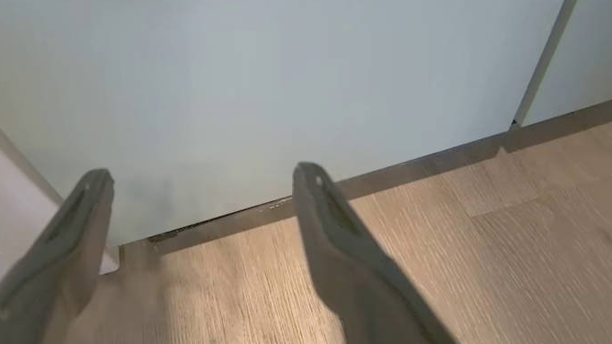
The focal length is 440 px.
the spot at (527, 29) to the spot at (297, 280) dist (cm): 31.5
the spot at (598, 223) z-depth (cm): 52.6
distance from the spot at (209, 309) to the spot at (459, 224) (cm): 28.6
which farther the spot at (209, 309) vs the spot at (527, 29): spot at (209, 309)
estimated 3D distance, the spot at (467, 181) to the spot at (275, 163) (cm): 26.5
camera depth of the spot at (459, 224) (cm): 52.9
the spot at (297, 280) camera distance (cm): 49.1
